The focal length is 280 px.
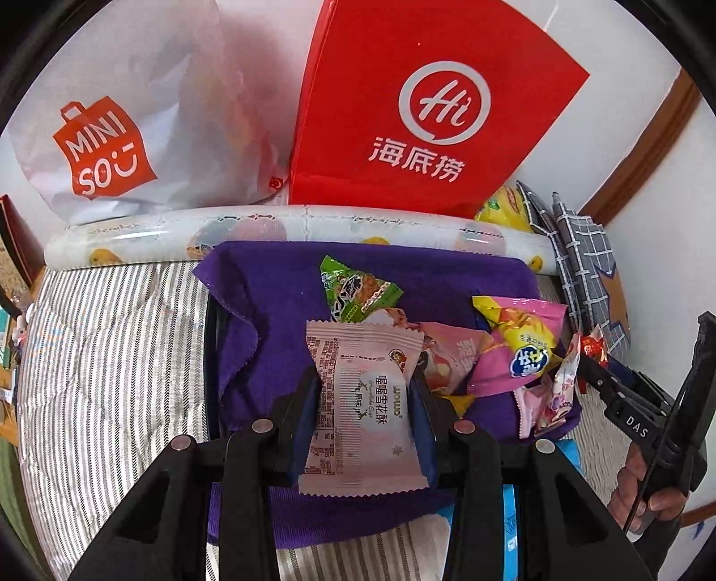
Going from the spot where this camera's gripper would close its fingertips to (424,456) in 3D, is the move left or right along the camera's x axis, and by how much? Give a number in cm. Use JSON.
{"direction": "right", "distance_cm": 2.0}

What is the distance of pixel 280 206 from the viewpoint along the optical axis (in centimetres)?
20.6

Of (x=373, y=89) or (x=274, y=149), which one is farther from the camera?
(x=274, y=149)

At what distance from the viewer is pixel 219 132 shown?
6.23 inches

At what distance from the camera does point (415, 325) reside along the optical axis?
16.9 centimetres

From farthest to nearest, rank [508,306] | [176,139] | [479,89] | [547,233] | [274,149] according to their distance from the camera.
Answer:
[547,233], [274,149], [508,306], [479,89], [176,139]

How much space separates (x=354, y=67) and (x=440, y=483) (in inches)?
9.45

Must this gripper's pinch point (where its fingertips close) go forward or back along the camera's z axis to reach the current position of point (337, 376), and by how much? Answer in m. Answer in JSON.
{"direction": "back", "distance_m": 0.021}

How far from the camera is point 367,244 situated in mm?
229

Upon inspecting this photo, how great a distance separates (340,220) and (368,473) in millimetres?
186

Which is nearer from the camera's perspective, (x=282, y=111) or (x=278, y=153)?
(x=282, y=111)

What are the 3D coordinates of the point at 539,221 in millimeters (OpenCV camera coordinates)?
(289, -136, 373)

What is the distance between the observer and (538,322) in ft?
0.68

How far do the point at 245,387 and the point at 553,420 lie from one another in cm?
26.1

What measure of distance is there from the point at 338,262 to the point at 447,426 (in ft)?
0.55

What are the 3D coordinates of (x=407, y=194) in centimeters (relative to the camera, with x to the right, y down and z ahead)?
(4.5, -11.3, 26.7)

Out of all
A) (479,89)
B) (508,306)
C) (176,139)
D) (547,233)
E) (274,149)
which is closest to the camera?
(176,139)

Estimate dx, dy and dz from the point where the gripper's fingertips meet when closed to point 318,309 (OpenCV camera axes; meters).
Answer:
(-0.035, -0.031, 0.088)

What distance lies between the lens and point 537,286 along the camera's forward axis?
292mm

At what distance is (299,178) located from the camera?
0.23 m

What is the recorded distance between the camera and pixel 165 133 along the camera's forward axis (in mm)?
122

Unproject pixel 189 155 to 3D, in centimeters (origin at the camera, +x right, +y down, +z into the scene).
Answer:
(-12.7, -10.9, 15.1)

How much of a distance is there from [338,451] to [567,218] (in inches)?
16.24

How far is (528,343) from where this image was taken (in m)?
0.20

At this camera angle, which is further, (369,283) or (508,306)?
(508,306)

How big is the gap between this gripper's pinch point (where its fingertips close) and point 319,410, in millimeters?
34

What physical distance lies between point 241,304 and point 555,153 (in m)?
0.55
